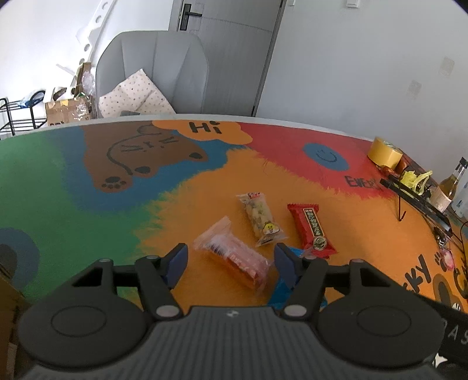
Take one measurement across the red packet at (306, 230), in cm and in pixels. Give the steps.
Actual span ≈ 2.4 cm
Edges: (298, 234), (321, 225)
Span in the image = √((321 - 298)² + (234 - 225)²) = 25 px
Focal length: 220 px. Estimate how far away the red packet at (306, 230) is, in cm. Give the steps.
Distance from the camera = focal length × actual span / span in the image = 220 × 2.4 / 25 = 21.1 cm
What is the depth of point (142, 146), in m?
0.28
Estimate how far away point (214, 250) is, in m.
0.17
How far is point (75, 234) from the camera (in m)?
0.16
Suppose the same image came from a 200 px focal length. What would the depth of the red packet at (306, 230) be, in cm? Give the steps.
Distance from the camera = focal length × actual span / span in the image = 200 × 2.4 / 25 = 19.2 cm
